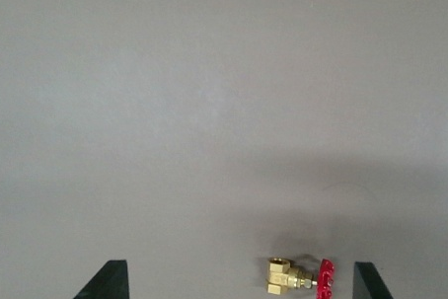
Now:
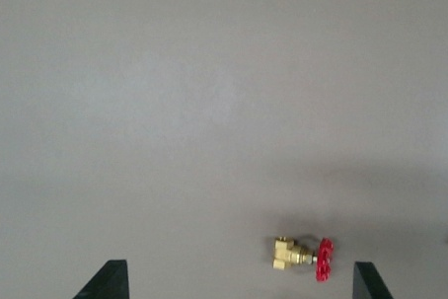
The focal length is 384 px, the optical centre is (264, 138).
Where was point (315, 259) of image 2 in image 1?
[314, 283]
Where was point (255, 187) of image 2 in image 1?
[246, 203]
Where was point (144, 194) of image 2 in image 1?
[121, 212]
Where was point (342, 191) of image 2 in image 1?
[344, 206]
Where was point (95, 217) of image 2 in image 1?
[64, 238]
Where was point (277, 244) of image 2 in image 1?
[272, 266]
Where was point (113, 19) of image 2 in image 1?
[85, 13]
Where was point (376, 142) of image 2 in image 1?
[380, 151]
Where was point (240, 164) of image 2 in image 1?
[229, 176]
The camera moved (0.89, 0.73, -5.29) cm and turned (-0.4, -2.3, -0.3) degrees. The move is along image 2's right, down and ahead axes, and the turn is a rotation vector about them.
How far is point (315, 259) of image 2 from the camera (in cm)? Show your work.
In image 1: (314, 283)
Lens distortion: small
Without the rotation = (314, 283) rotated by (0.4, 2.3, 0.3) degrees = (329, 281)
Disparity in y = 281 - 259 = 22 px
Pixels from centre = 281 - 138 = 143 px
Depth = (focal length * move down - pixels from centre * move ahead) / disparity = (384 * 0.73 - 143 * (-5.29)) / 22 = (280.32 - (-756.47)) / 22 = 1036.79 / 22 = 47.1 cm
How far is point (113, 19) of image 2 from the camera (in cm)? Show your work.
In image 1: (85, 13)
Lens distortion: small
Without the rotation = (85, 13) rotated by (0.4, 2.3, 0.3) degrees = (104, 11)
Disparity in x = 104 - 113 = -9 px, too small to triangulate
Estimated depth: about 50.6 cm
